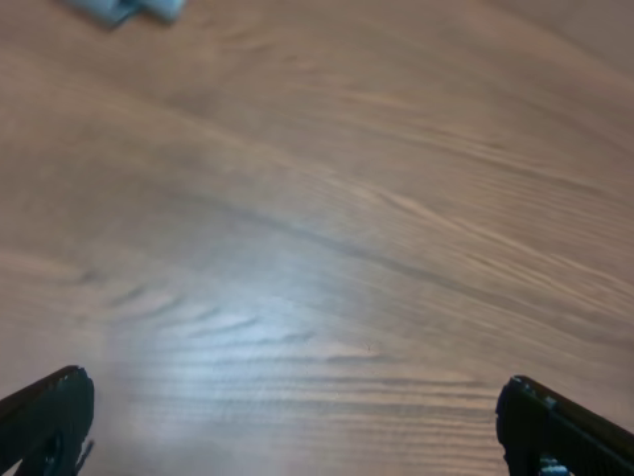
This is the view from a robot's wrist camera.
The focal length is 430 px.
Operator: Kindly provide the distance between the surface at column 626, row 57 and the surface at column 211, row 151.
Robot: 26.5 in.
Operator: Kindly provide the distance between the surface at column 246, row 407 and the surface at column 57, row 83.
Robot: 12.3 in.
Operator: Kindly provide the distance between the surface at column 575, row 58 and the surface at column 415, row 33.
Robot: 11.3 in.
